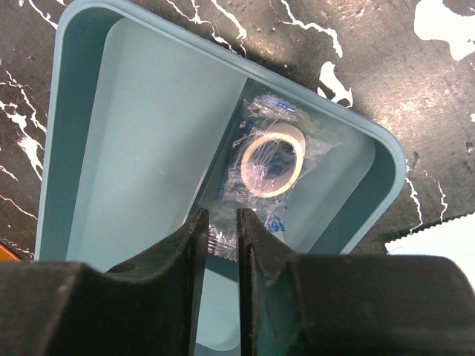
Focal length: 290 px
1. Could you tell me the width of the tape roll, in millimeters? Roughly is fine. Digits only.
37
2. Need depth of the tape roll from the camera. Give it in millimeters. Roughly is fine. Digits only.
131
